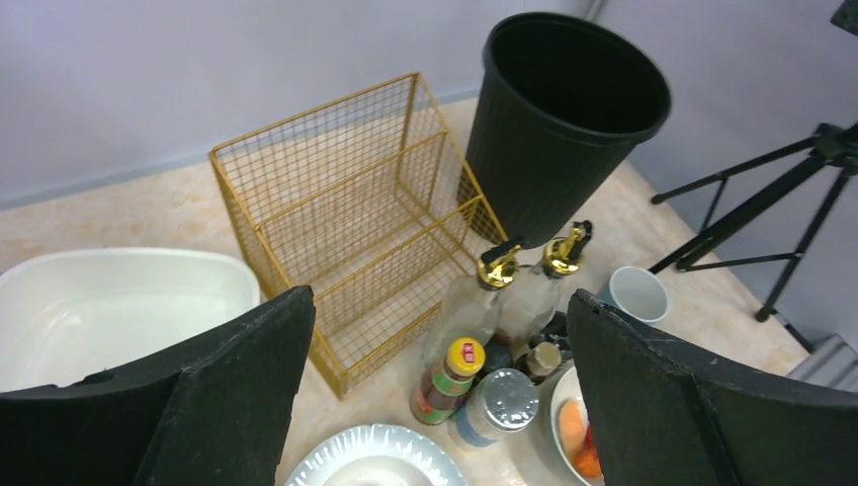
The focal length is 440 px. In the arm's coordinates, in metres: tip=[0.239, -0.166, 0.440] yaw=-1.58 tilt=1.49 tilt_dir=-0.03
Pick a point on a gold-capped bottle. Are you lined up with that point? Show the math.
Gold-capped bottle: pixel (465, 318)
Going straight down, the gripper lands at: (371, 476)
Error right in the image ≈ 0.069 m
Error up in the image ≈ 0.111 m
Image right, in the arm's axes = (cos(yaw), sin(yaw)) = (cos(-1.58), sin(-1.58)) = (-0.009, -1.000)
Image up, in the arm's axes = (-sin(yaw), cos(yaw)) = (1.000, -0.009)
Move = error right × image right + error up × image up = 0.069 × (-0.009, -1.000) + 0.111 × (1.000, -0.009) = (0.110, -0.070) m
Target = tip + move = (0.239, -0.166) + (0.110, -0.070) = (0.349, -0.236) m
Distance to move = √(0.110² + (-0.070)²) = 0.130 m
Lined up (within 0.02 m)? 0.130 ≥ 0.02, so no
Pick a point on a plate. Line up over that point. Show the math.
Plate: pixel (376, 455)
Going straight down, the gripper lands at: (371, 476)
Error right in the image ≈ 0.003 m
Error up in the image ≈ 0.018 m
Image right, in the arm's axes = (cos(yaw), sin(yaw)) = (cos(-1.58), sin(-1.58)) = (-0.009, -1.000)
Image up, in the arm's axes = (-sin(yaw), cos(yaw)) = (1.000, -0.009)
Move = error right × image right + error up × image up = 0.003 × (-0.009, -1.000) + 0.018 × (1.000, -0.009) = (0.018, -0.003) m
Target = tip + move = (0.239, -0.166) + (0.018, -0.003) = (0.257, -0.169) m
Distance to move = √(0.018² + (-0.003)²) = 0.018 m
Lined up already (within 0.02 m)? 0.018 < 0.02, so yes
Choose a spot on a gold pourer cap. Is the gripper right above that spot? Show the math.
Gold pourer cap: pixel (496, 263)
Going straight down, the gripper lands at: (371, 476)
Error right in the image ≈ 0.077 m
Error up in the image ≈ 0.123 m
Image right, in the arm's axes = (cos(yaw), sin(yaw)) = (cos(-1.58), sin(-1.58)) = (-0.009, -1.000)
Image up, in the arm's axes = (-sin(yaw), cos(yaw)) = (1.000, -0.009)
Move = error right × image right + error up × image up = 0.077 × (-0.009, -1.000) + 0.123 × (1.000, -0.009) = (0.122, -0.078) m
Target = tip + move = (0.239, -0.166) + (0.122, -0.078) = (0.361, -0.244) m
Distance to move = √(0.122² + (-0.078)²) = 0.145 m
Lined up (within 0.02 m)? 0.145 ≥ 0.02, so no
